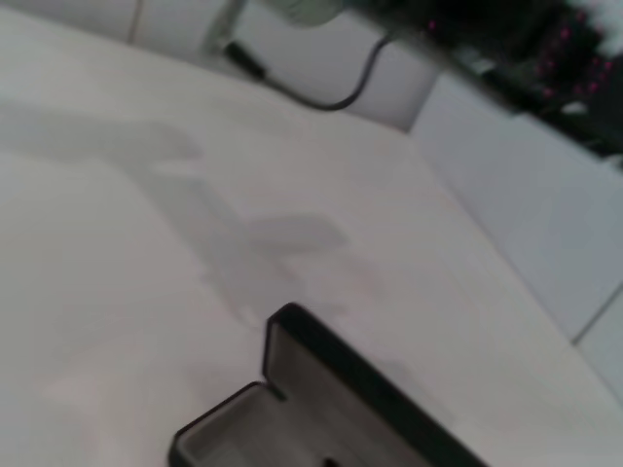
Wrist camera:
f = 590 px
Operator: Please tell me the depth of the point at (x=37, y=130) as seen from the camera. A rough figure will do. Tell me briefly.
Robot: Approximately 17 inches.
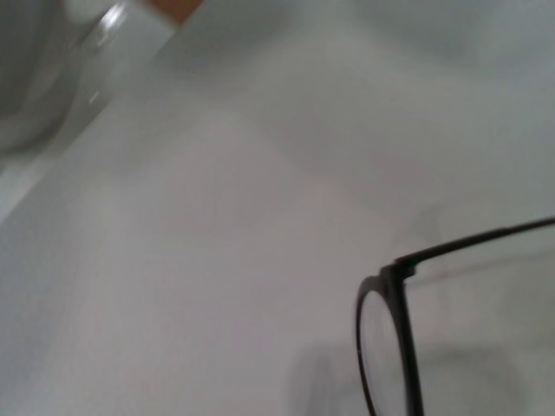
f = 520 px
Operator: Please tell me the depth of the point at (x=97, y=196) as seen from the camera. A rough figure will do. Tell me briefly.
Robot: Approximately 9 inches.
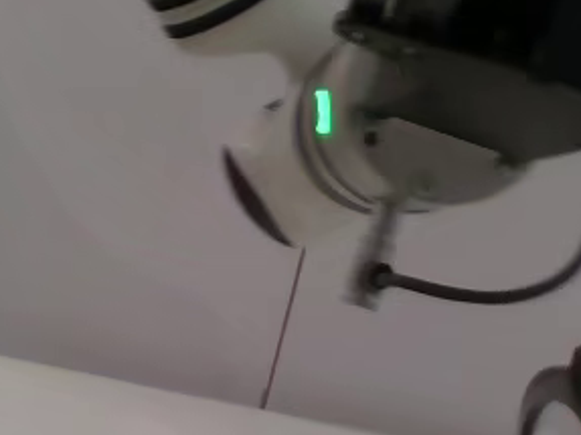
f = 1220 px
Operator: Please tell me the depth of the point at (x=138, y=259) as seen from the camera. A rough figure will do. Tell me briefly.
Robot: Approximately 32 inches.
